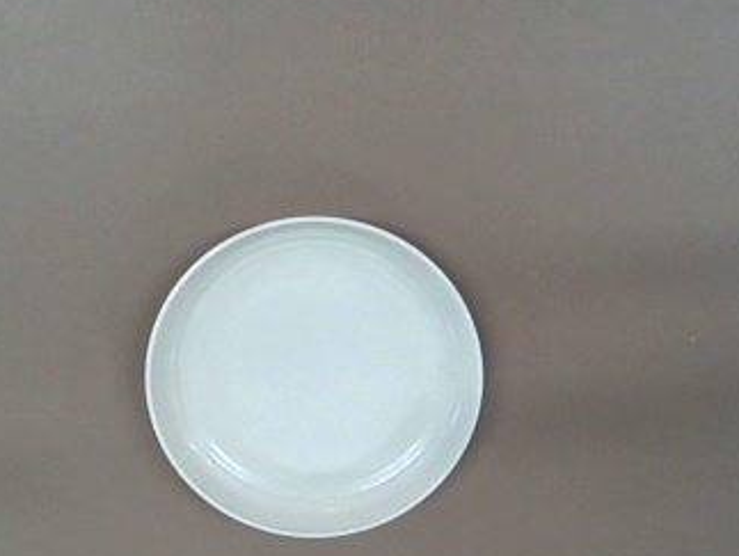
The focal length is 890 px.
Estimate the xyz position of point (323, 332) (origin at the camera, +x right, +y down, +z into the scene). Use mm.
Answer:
(-27, 33, 529)

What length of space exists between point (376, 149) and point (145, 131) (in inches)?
5.13

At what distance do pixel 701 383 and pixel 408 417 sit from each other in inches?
7.27

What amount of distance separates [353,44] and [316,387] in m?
0.199

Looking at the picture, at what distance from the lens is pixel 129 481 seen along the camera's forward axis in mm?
550

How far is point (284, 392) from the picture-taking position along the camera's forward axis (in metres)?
0.536

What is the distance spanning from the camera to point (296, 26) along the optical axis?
1.633 ft

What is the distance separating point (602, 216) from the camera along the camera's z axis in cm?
52.6

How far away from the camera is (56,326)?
1.729 ft

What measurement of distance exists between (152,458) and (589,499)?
28.2 centimetres

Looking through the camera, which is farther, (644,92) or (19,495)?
(19,495)

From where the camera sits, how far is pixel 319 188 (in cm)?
51.6

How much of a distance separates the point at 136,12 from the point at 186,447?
25.0 cm

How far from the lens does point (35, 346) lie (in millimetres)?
529

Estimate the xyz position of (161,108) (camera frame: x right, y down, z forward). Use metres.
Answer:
(-0.116, -0.093, 0.503)

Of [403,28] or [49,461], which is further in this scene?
[49,461]

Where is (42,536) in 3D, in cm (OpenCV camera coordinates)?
(-21.2, 16.7, 55.6)

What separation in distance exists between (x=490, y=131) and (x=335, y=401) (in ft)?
0.601

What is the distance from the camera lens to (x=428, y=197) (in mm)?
520

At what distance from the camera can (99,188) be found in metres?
0.511
